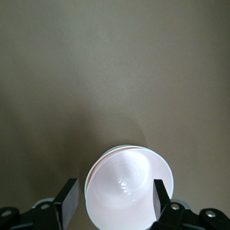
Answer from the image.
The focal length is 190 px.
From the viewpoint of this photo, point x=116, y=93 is 278mm away.
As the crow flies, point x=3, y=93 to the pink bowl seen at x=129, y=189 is 223mm.
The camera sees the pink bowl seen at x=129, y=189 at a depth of 276mm.
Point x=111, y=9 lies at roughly 264mm from the camera.
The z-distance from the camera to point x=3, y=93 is 262mm.
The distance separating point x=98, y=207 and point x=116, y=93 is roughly 163mm.
